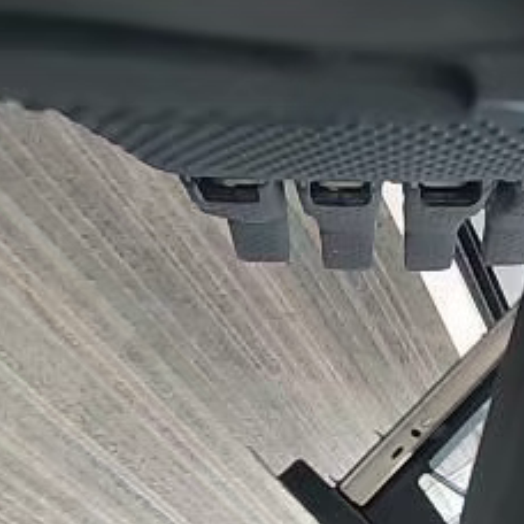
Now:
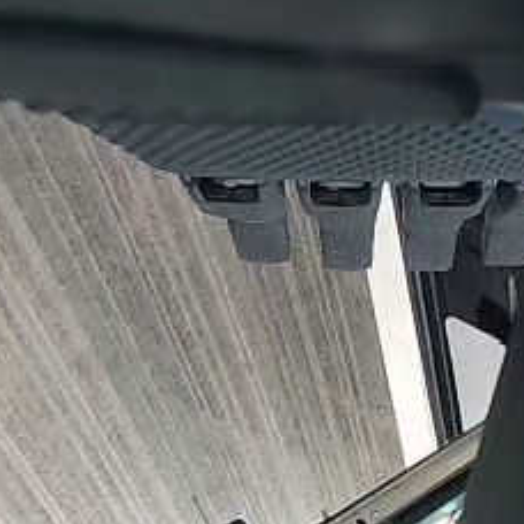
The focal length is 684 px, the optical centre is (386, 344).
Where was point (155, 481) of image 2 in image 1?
[233, 446]
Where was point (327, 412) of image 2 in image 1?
[378, 341]
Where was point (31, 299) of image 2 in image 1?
[66, 302]
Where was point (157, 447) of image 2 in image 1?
[225, 413]
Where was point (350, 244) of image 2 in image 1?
on the gripper
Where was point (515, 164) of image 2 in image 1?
on the gripper
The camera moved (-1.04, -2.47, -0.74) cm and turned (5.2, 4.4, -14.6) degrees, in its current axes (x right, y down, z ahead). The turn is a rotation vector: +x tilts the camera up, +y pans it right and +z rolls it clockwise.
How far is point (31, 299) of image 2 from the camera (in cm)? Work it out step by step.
Same point in image 1: (66, 302)
Lens distortion: small
With the camera's turn undone = (66, 302) rotated by (-5.2, -4.4, 14.6) degrees = (17, 274)
Disparity in y = 274 − 299 = -25 px
Pixels from centre = 274 − 344 = -70 px
Depth = (focal length × move down − pixels from centre × move ahead) / disparity = (684 × (-2.47) − (-70) × (-0.74)) / (-25) = (-1689.48 − 51.8) / (-25) = -1741.28 / (-25) = 69.7 cm
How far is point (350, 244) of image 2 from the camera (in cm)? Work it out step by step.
Same point in image 1: it moves with the camera, so can't triangulate
Depth by eye ≈ 13.1 cm
